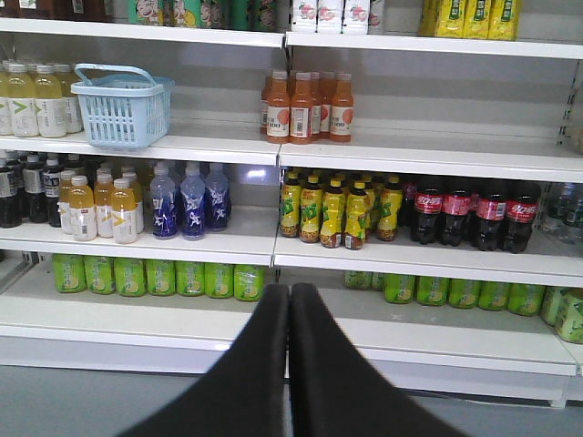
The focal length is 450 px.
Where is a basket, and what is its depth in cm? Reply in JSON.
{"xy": [124, 106], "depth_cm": 109.5}
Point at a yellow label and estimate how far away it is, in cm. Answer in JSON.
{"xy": [476, 25], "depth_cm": 113.1}
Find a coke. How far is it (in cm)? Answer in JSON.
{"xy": [430, 188], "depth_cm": 134.3}
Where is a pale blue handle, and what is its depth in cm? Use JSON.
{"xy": [79, 67], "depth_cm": 107.7}
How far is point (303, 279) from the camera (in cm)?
163.9
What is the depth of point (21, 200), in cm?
139.6
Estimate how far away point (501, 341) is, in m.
1.364
